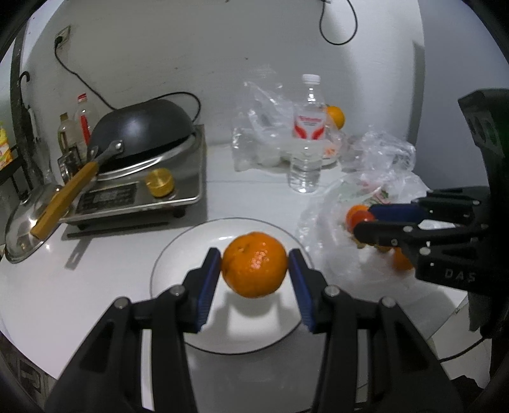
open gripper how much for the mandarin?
0.041 m
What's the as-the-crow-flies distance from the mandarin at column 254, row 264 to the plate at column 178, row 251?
0.154 m
